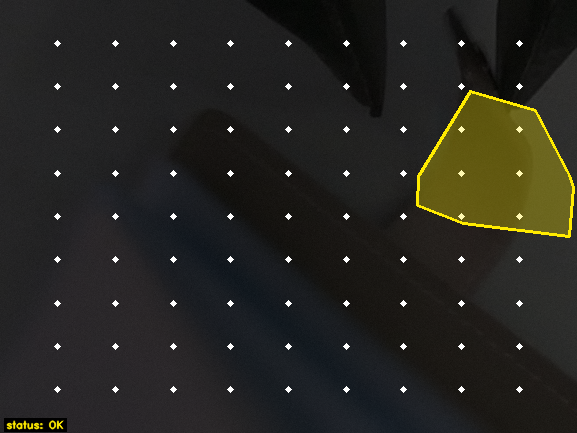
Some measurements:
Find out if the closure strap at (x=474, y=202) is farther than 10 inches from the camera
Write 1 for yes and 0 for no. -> 0
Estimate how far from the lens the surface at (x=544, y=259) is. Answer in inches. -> About 5.8 inches
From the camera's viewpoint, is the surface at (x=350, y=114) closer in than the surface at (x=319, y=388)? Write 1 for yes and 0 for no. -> 0
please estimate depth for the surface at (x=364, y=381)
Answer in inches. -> About 4.4 inches
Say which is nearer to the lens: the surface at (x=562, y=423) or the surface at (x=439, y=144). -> The surface at (x=562, y=423)
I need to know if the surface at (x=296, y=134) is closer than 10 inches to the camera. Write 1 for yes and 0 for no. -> 1
